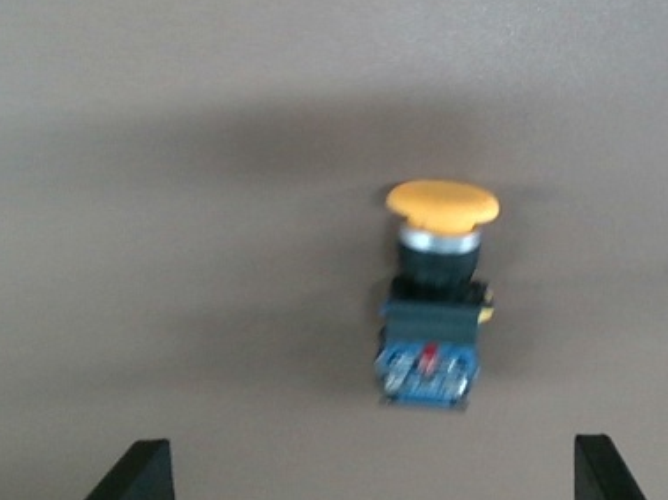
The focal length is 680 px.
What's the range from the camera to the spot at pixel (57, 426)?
11.9 in

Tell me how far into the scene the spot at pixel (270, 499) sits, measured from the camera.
11.8 in

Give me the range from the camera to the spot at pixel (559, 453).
11.0 in

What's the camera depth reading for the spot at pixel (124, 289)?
11.1 in

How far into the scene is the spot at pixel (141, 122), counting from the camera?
10.3 in

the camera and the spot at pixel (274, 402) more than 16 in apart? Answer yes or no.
No

